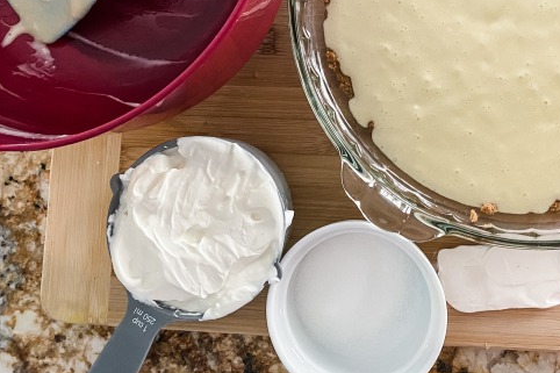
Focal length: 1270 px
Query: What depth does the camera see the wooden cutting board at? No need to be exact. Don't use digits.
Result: Six hundred sixty-two millimetres.
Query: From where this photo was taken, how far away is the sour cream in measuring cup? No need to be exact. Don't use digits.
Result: Six hundred thirty millimetres.
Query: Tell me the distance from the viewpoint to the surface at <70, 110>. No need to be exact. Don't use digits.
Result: Six hundred forty-one millimetres.
